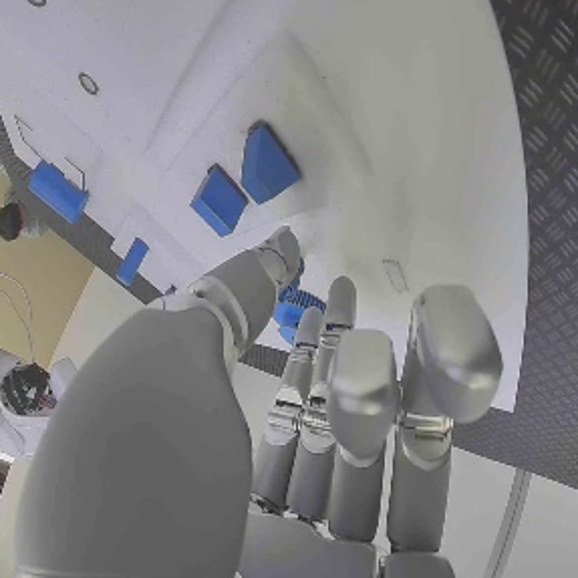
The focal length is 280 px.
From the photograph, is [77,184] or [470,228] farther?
[77,184]

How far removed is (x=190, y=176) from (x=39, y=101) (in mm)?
129

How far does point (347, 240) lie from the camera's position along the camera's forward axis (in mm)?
135

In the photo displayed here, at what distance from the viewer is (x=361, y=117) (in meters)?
0.083

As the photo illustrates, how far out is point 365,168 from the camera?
0.097 metres

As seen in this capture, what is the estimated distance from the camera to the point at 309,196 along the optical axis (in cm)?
11.3

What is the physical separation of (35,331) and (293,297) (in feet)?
8.270

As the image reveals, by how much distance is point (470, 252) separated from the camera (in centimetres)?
9.8

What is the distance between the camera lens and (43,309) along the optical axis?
5.465 ft

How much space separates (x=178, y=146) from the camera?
0.129m

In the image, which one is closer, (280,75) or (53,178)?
(280,75)

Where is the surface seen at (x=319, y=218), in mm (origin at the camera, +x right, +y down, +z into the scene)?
(15, -27, 133)

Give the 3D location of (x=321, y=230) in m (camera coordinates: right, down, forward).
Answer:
(0.016, -0.024, 0.139)

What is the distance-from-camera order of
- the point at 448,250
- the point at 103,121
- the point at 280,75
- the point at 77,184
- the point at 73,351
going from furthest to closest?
the point at 73,351 > the point at 77,184 > the point at 103,121 > the point at 448,250 > the point at 280,75

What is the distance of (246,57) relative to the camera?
80 millimetres

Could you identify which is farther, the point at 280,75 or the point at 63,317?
the point at 63,317

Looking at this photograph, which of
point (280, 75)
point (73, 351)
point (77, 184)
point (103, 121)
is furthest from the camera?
point (73, 351)

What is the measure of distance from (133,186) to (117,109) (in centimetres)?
7.8

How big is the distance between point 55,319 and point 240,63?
2.553 m

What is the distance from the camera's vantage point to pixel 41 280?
1639 mm

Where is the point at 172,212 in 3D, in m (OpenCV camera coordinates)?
(-0.083, -0.048, 0.188)

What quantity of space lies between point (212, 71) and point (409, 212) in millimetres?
82
